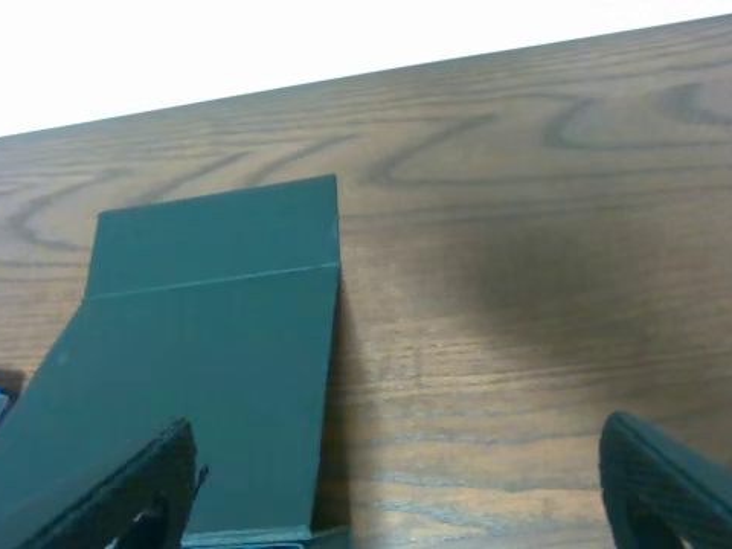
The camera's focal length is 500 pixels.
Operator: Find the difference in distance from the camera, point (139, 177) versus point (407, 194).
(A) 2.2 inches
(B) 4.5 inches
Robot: A
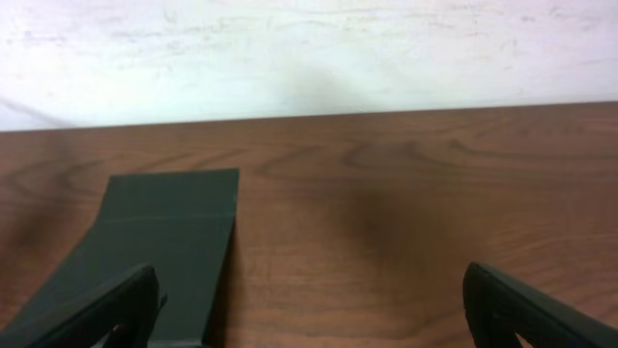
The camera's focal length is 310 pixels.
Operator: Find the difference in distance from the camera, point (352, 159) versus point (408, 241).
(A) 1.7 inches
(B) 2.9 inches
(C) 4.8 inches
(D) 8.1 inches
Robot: B
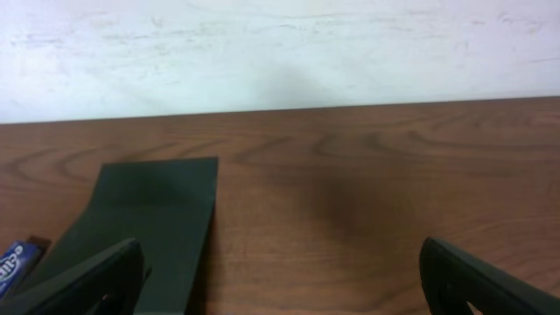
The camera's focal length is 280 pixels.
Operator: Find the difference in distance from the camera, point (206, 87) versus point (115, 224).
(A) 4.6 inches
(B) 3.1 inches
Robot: A
